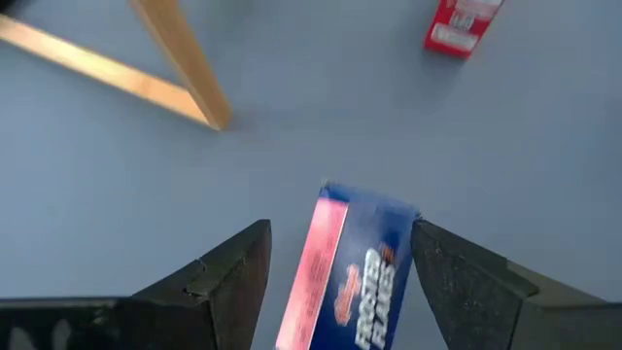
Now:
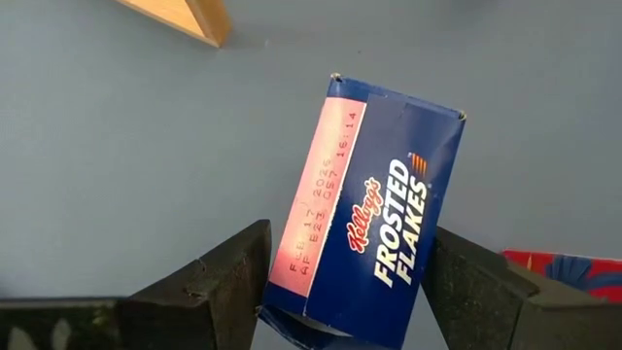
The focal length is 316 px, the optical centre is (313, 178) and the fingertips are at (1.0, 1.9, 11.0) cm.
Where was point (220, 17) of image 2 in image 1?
[221, 107]
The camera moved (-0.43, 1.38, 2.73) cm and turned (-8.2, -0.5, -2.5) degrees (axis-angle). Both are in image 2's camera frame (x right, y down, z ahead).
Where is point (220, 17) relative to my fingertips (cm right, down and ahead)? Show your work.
In image 1: (221, 107)
Lens distortion: small
Corrected for the turn = (221, 107) rotated by (8.2, 0.5, 2.5) degrees = (224, 54)
Shift in y = 54 - 17 = 37 px
Pixels from centre = 54 - 178 = -124 px
Depth = (focal length * move down - pixels from centre * move ahead) / shift = (316 * 1.38 - (-124) * 2.73) / 37 = (436.08 - (-338.52)) / 37 = 774.6 / 37 = 20.9 cm
Right of the camera = (x - centre x) * depth / focal length = (220 - 313) * 20.9 / 316 = -6.2 cm
Down from the camera = (y - centre y) * depth / focal length = (17 - 178) * 20.9 / 316 = -10.6 cm
Offset = (right, down, depth) - fingertips = (-6.2, -10.6, 20.9) - (1.0, 1.9, 11.0) = (-7.2, -12.5, 9.9) cm
Would closing now pinch that exact spot? no
